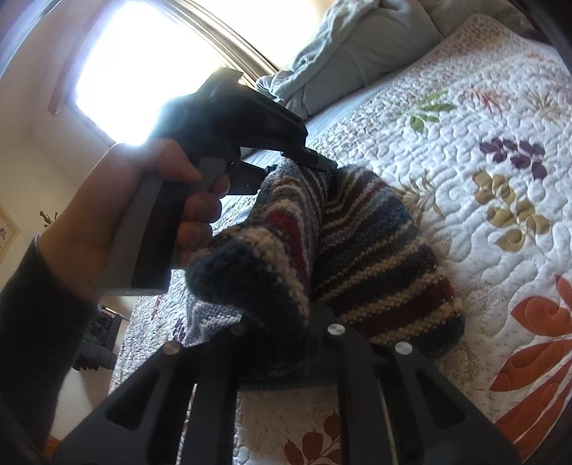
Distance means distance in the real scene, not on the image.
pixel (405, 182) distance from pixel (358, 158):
11 centimeters.
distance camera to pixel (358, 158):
31 centimeters.
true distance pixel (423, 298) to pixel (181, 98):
19 centimeters.
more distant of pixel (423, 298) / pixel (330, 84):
Pixel (330, 84).
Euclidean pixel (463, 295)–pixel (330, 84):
63 centimeters.
